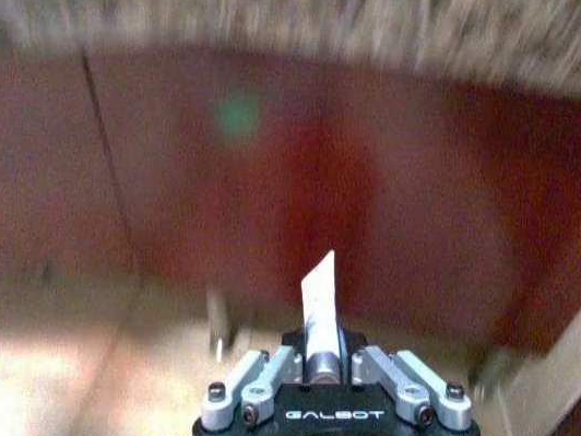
[INFO] the spot at pixel column 138, row 54 camera distance: 45.5 cm
[INFO] nearest to cam (the spot at pixel column 405, row 153|the spot at pixel column 279, row 221): The spot at pixel column 405, row 153
[INFO] the spot at pixel column 452, row 144 distance from lens: 45.3 cm
[INFO] lens-to-spot at pixel column 502, row 272 distance: 56.1 cm
[INFO] the spot at pixel column 336, row 131 z distance from camera: 47.0 cm
